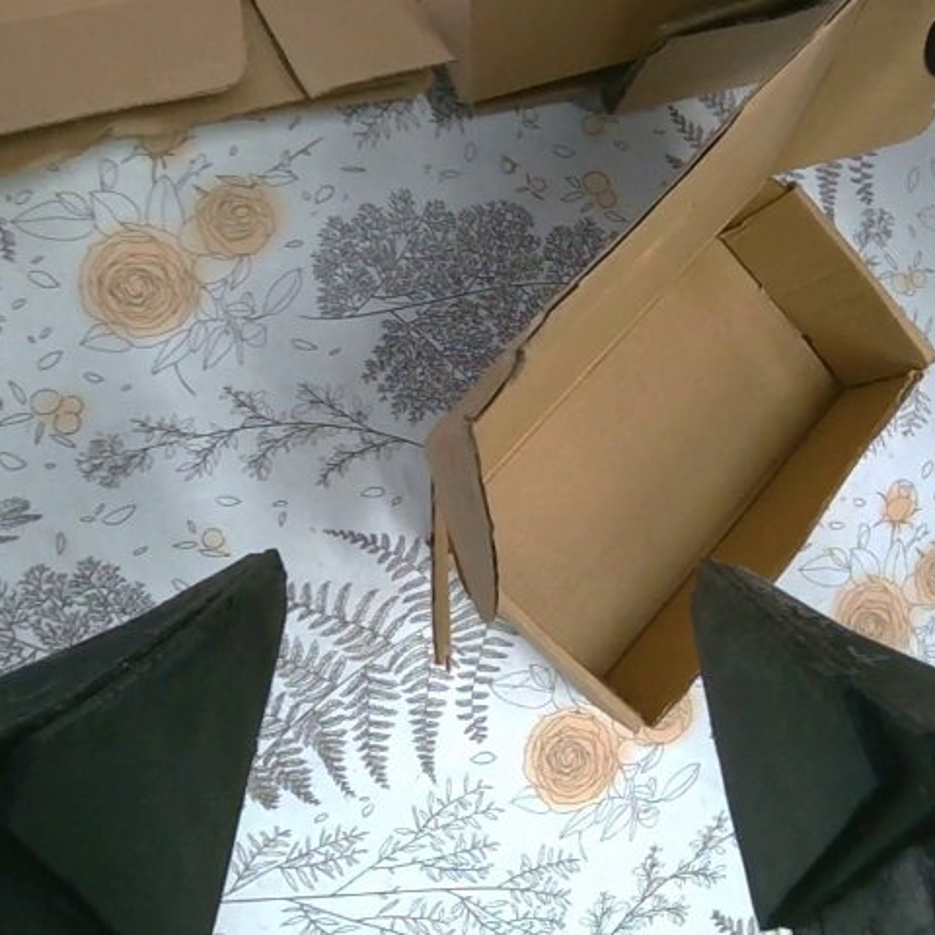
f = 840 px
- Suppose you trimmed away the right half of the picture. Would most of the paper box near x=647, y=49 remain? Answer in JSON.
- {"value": "no"}
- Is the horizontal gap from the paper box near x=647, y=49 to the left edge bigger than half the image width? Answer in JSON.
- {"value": "yes"}
